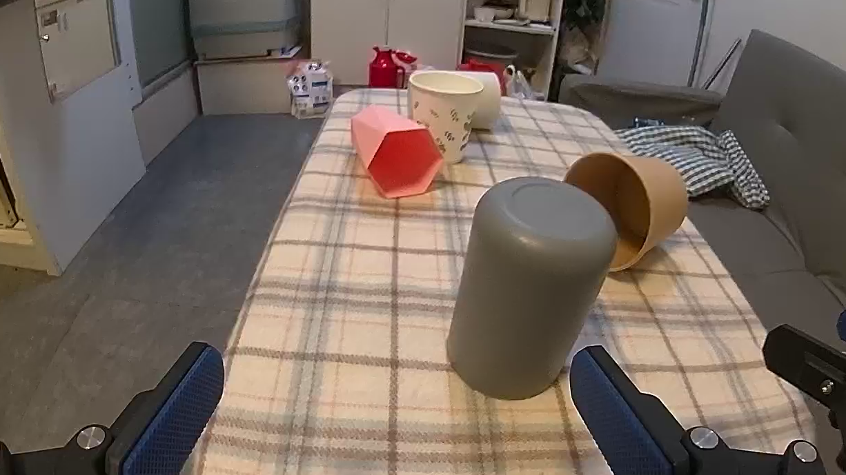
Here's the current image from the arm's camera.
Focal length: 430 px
Prompt: Work out how far the tan paper cup located at column 620, row 183 is from the plaid cloth located at column 348, row 450. No need to be exact. Reply in plain English.
Response: About 30 cm.

Prompt: Work out how far the grey cup located at column 543, row 242 is from the white cup located at column 444, row 98. No need to be exact. Reply in plain English.
Response: About 25 cm.

Prompt: Give the depth of the grey cup located at column 543, row 242 relative to the camera. No need to be exact. Reply in plain English.
Response: The camera is 16 cm from the grey cup located at column 543, row 242.

Prompt: Order the plaid cloth located at column 348, row 450 and the white cup located at column 444, row 98 by distance to the camera: which is closest? Reply in plain English.
Response: That's the plaid cloth.

Prompt: Is the pink hexagonal cup located at column 397, row 152 small enough across to fit a 10 cm opening?
Response: yes

